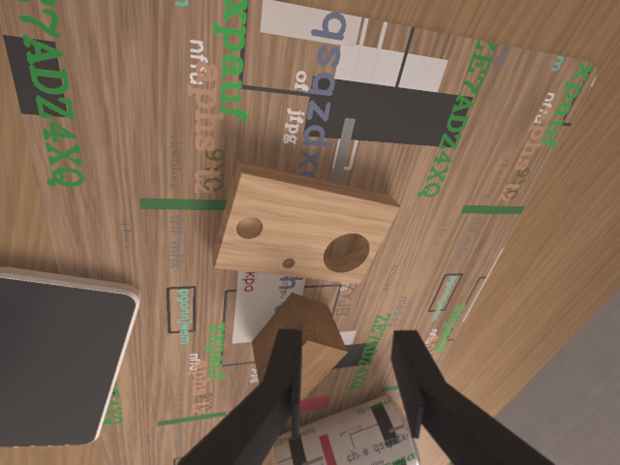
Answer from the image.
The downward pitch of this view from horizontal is 52°.
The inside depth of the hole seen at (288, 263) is 4 millimeters.
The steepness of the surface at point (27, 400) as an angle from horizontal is 0°.
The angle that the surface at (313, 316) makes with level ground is 90°.
